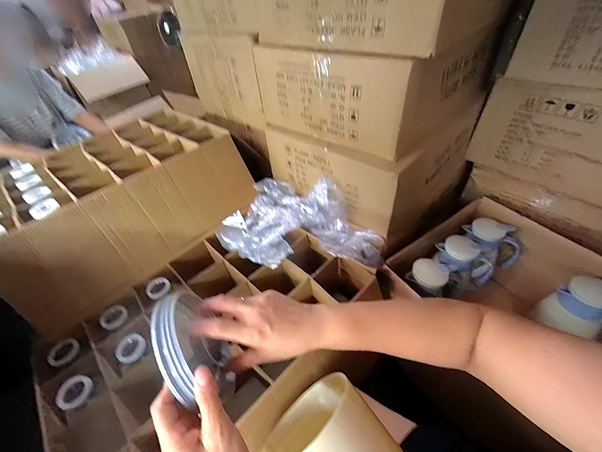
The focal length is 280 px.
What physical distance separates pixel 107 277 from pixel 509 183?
4.141 ft

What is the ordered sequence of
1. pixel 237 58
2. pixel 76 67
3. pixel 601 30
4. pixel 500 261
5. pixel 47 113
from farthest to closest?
pixel 76 67
pixel 47 113
pixel 500 261
pixel 237 58
pixel 601 30

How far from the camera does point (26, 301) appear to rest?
0.590 m

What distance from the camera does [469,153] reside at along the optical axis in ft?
3.277

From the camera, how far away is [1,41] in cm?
101.9

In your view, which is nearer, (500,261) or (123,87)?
(500,261)

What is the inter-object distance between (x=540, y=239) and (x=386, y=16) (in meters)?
0.767

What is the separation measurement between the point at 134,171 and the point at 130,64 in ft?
5.624

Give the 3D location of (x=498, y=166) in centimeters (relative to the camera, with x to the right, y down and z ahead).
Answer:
(67.6, -20.2, 94.4)

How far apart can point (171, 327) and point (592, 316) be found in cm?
94.6

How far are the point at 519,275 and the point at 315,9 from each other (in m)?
0.991

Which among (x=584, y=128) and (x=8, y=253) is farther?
(x=584, y=128)

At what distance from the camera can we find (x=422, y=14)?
442mm

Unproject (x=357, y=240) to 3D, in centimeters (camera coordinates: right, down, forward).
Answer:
(15.7, 4.1, 76.6)

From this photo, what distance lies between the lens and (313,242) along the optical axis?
2.607ft

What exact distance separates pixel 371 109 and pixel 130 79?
7.039ft

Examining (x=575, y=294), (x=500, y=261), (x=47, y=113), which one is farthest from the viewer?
(x=47, y=113)

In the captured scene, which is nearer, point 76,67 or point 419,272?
point 419,272

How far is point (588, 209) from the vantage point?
32.17 inches

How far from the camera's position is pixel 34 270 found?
60.2 centimetres

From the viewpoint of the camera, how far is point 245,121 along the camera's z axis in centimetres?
100.7

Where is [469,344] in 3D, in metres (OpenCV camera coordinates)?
(0.195, 0.138, 0.320)

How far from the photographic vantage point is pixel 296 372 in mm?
566
